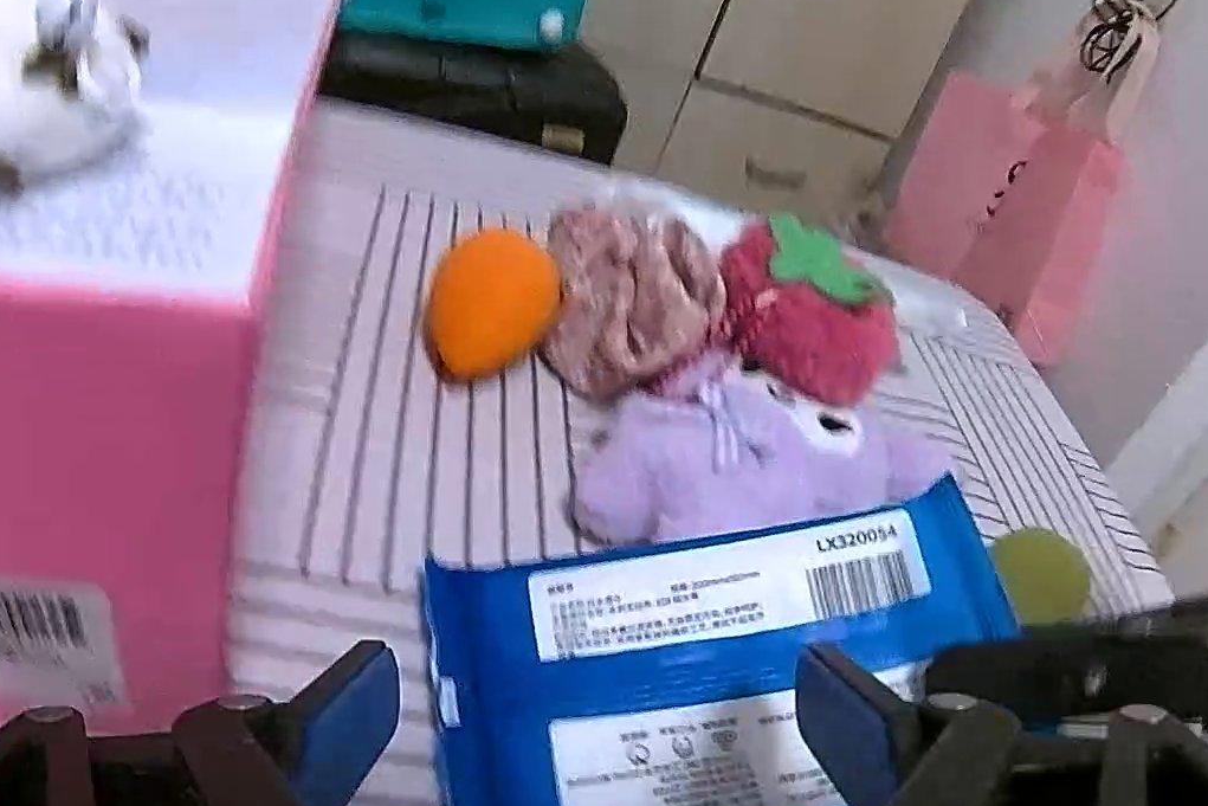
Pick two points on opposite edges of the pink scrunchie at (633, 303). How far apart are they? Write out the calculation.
Real size: about 5.1 cm
Opposite edges: (562, 298), (725, 307)
Size in pixels = sqrt((725 - 562)^2 + (307 - 298)^2) = 163 px
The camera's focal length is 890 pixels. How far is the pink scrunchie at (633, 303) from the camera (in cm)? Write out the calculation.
Distance from the camera = focal length * real size / size in pixels = 890 * 5.1 / 163 = 27.8 cm
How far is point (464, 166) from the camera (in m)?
0.378
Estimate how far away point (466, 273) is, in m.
0.263
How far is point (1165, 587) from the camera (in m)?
0.336
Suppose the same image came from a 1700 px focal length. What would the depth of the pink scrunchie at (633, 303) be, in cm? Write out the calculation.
Distance from the camera = focal length * real size / size in pixels = 1700 * 5.1 / 163 = 53.2 cm
